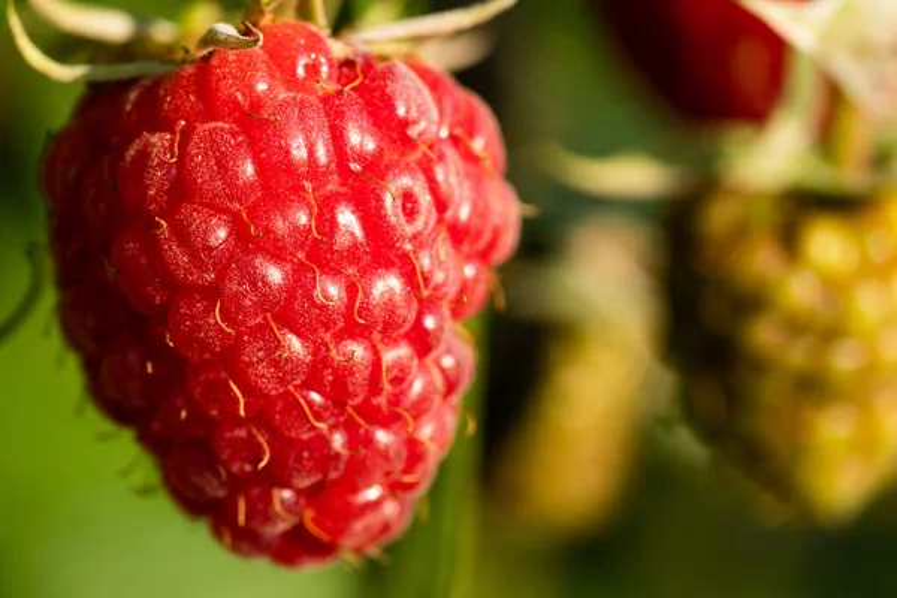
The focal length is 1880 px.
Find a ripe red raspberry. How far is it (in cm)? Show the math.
Location: (281, 278)
Edge pixels: (263, 27), (308, 561)
Size in pixels = √((308 − 263)² + (561 − 27)²) = 536 px
Real size ≈ 2.2 cm
Distance = focal length × real size / size in pixels = 1880 × 2.2 / 536 = 7.7 cm
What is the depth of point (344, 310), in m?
0.076
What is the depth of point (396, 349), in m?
0.078
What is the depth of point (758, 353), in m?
0.104
